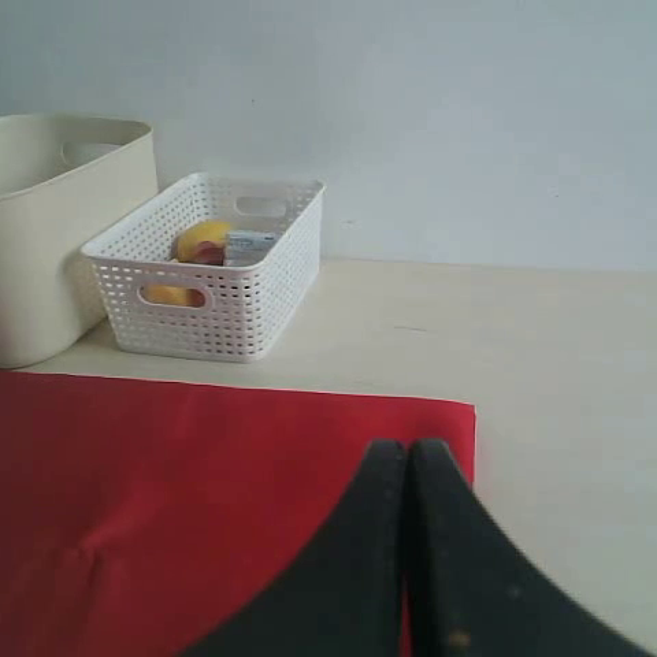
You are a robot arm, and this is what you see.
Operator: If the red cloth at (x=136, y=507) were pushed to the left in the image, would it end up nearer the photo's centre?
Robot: No.
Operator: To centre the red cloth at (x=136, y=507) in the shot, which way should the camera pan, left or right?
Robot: Left.
